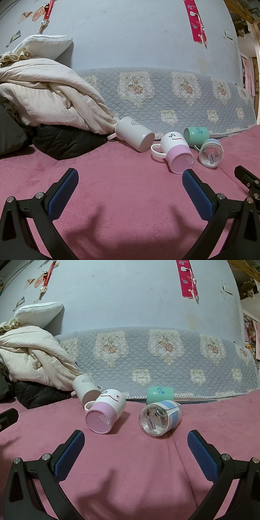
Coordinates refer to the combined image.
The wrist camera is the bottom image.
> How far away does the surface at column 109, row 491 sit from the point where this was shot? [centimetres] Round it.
Maybe 12 centimetres.
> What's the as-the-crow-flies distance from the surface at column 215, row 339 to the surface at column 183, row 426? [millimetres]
Estimated: 598 millimetres.
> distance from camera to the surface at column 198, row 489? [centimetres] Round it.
12 centimetres from the camera.
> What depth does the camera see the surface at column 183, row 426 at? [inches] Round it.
About 12 inches.
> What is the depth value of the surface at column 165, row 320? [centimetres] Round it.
Estimated at 64 centimetres.
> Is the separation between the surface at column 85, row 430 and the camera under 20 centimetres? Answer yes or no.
No.
